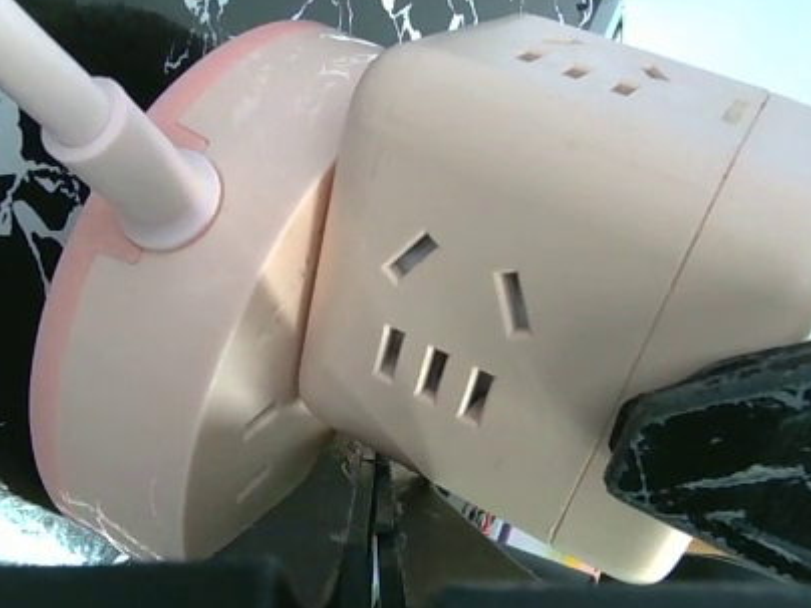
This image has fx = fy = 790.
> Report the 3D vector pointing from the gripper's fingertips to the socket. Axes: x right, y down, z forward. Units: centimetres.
(-2.7, -1.2, -4.8)
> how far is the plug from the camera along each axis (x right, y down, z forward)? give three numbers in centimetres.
(1.8, -0.5, 8.8)
